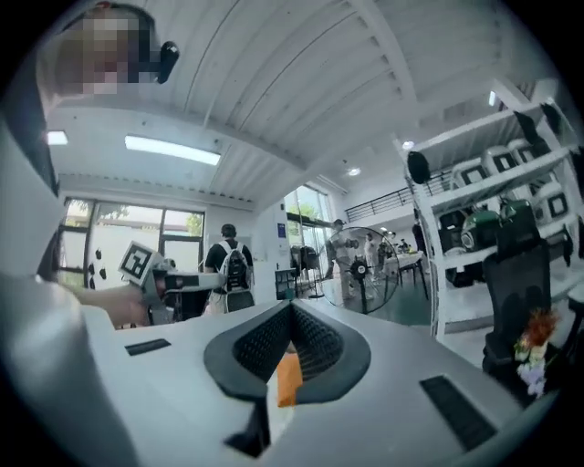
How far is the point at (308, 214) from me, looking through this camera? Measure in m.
Roughly 5.862 metres from the viewpoint.

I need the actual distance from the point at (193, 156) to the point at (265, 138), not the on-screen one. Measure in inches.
Straight line: 39.6 inches.

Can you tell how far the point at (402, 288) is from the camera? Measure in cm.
It's about 231.5 centimetres away.

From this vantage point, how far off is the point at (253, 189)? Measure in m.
Close to 3.048 metres.

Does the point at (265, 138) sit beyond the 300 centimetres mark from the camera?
No

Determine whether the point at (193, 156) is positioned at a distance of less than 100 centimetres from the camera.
No

